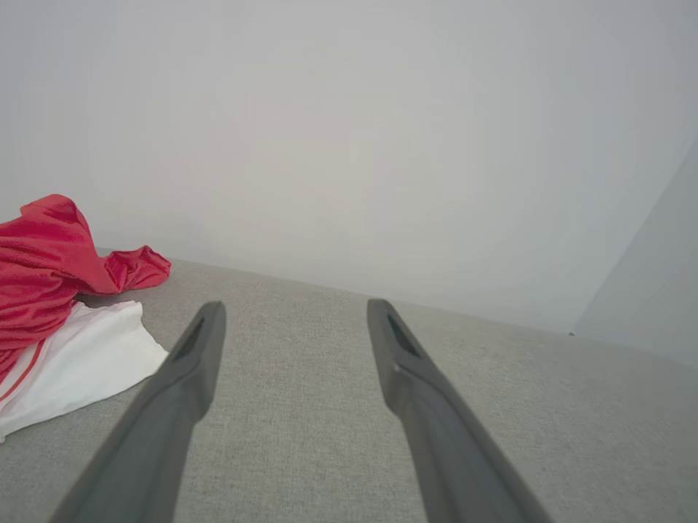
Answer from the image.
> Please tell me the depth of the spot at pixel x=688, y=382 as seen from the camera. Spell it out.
forty-two centimetres
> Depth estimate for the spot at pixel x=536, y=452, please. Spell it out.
twenty-eight centimetres
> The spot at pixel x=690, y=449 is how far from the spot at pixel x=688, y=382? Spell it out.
twelve centimetres
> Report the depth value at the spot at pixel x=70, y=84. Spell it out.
forty-two centimetres
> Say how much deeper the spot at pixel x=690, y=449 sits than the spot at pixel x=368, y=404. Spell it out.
five centimetres
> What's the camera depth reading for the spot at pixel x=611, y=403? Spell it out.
thirty-five centimetres
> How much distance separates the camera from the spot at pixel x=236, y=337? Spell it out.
thirty-one centimetres
